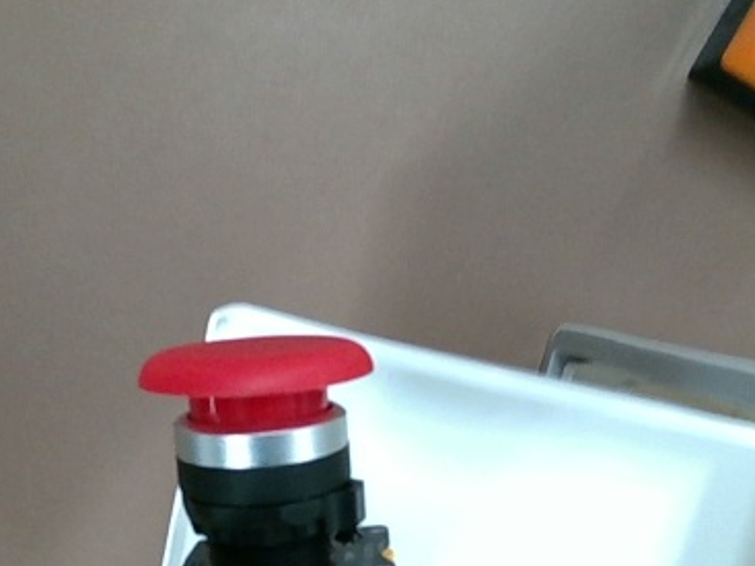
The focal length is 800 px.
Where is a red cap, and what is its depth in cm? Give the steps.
Location: (254, 383)
Edge pixels: (149, 390), (350, 379)
Span in pixels = sqrt((350 - 149)^2 + (390 - 379)^2) = 201 px
Actual span: about 3.3 cm
Depth = focal length * actual span / span in pixels = 800 * 3.3 / 201 = 13.1 cm
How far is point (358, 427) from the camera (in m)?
0.25
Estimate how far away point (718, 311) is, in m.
0.41
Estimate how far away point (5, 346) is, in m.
0.40
